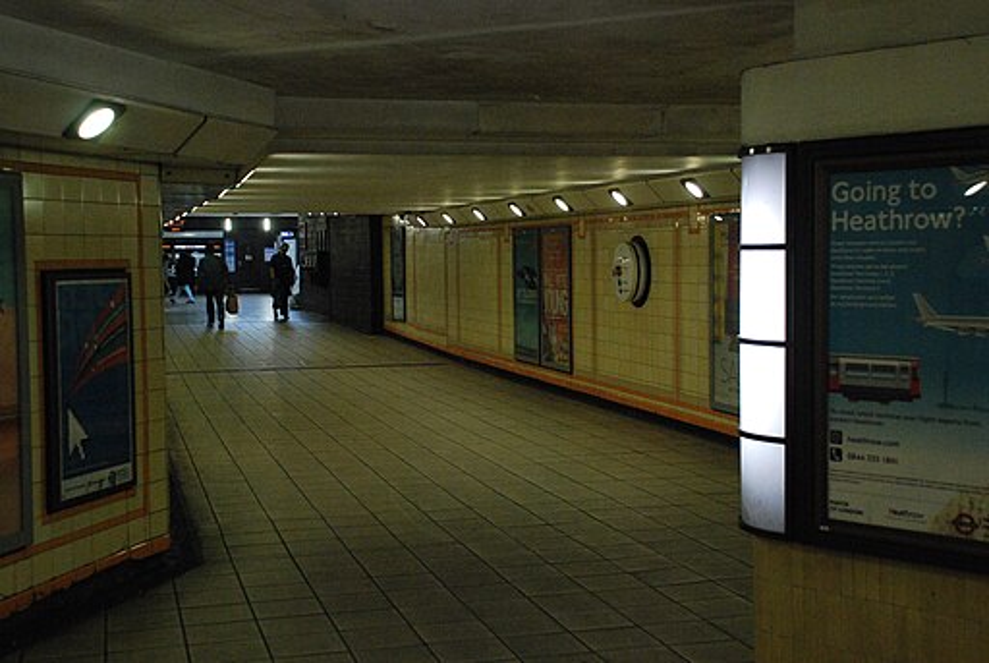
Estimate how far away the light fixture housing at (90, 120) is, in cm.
518.8
